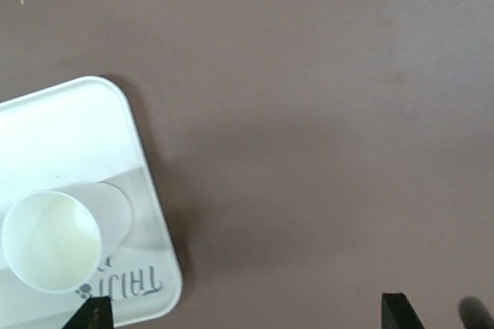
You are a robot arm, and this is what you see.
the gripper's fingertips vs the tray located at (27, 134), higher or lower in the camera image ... lower
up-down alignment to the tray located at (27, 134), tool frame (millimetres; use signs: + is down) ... -32
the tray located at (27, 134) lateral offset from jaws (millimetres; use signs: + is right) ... -211
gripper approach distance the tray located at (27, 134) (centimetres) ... 25
